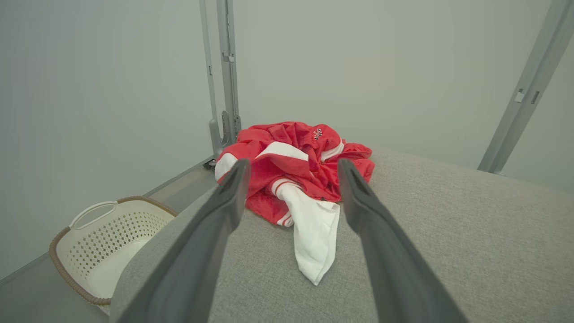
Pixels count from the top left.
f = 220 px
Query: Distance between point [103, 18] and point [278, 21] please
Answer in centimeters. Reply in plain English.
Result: Point [103, 18] and point [278, 21] are 52.2 cm apart.
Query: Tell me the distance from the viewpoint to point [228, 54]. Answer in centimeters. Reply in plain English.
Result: Point [228, 54] appears at a camera distance of 91.4 cm.
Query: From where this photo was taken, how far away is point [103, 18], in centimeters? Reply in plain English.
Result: The distance between the lens and point [103, 18] is 51.2 cm.
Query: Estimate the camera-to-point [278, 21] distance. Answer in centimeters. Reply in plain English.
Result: From where the picture was taken, point [278, 21] is about 78.8 cm away.
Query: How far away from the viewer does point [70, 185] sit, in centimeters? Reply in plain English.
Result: From the lens, point [70, 185] is about 53.7 cm away.
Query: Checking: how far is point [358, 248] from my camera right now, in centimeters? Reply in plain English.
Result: The range from the camera to point [358, 248] is 26.0 cm.
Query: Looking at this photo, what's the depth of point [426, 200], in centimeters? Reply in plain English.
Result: The estimated depth of point [426, 200] from the camera is 33.3 cm.
